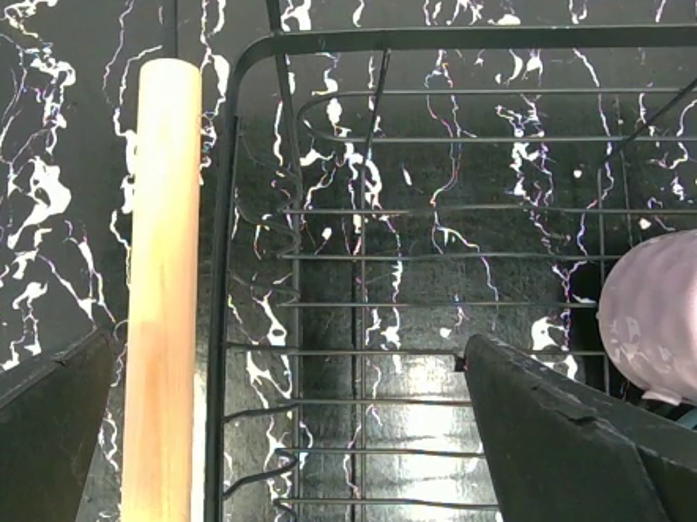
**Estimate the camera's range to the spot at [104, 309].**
355 millimetres.

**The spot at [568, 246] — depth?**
373 millimetres.

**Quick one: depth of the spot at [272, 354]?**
356 millimetres.

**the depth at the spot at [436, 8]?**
393 millimetres.

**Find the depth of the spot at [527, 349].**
363 millimetres.

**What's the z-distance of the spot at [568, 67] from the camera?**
390 millimetres.

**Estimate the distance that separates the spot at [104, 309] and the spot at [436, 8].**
277 millimetres.

